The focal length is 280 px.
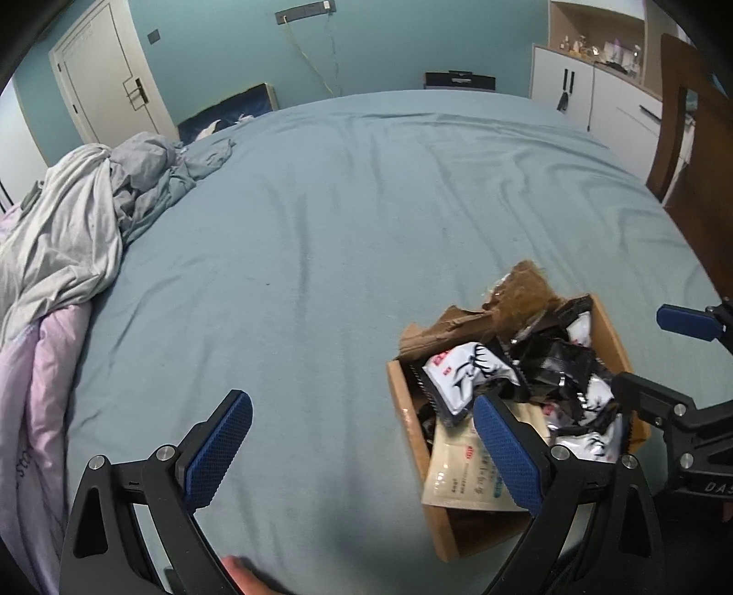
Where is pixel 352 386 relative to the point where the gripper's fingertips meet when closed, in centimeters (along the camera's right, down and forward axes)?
(-0.9, 2.9, 10.5)

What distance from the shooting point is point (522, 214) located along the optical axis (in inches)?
12.74

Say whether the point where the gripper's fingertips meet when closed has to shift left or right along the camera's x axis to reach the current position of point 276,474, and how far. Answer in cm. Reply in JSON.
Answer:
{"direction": "left", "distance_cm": 7.3}

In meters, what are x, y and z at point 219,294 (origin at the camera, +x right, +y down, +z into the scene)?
(-0.175, -0.022, 0.312)

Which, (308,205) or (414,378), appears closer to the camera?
(414,378)

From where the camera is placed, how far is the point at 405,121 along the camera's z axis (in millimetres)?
526

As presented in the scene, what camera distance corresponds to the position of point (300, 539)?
168mm

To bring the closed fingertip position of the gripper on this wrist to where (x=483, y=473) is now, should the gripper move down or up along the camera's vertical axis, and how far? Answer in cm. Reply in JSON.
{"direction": "down", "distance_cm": 4.9}

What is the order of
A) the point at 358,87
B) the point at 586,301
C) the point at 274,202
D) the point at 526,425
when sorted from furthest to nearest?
the point at 358,87 > the point at 274,202 > the point at 586,301 > the point at 526,425

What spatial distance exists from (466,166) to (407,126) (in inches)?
8.32

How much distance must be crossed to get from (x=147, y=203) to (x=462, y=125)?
700 millimetres

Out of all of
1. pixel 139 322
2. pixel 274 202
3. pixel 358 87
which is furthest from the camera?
pixel 358 87

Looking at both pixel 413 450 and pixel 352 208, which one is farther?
pixel 352 208

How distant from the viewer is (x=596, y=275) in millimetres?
259

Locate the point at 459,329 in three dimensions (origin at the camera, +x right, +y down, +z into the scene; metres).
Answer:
(0.058, 0.011, 0.164)

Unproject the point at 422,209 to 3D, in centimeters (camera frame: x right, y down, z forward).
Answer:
(7.6, -13.3, 34.5)

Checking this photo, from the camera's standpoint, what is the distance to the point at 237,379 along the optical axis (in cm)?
24.9

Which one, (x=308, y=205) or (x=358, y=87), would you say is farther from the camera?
(x=358, y=87)

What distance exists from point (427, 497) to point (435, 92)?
3.178 feet

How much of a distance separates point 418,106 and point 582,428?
753 mm

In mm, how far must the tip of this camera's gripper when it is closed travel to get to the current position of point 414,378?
50

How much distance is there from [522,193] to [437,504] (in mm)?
414

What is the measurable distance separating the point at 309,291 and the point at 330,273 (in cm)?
3.1

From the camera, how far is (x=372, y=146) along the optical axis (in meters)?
0.463

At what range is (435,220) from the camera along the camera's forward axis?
33.1 cm

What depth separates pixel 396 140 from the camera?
468 millimetres

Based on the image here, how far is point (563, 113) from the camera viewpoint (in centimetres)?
58.0
